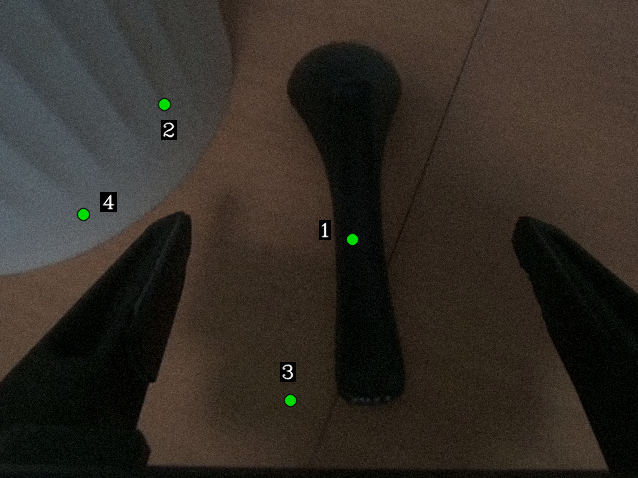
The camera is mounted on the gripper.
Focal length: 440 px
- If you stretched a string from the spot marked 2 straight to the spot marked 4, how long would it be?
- 4.8 cm.
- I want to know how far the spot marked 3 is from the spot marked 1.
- 6.0 cm.
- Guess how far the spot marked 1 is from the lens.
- 15.8 cm.
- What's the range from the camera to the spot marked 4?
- 15.2 cm.
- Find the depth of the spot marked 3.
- 14.8 cm.
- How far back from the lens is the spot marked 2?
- 15.1 cm.
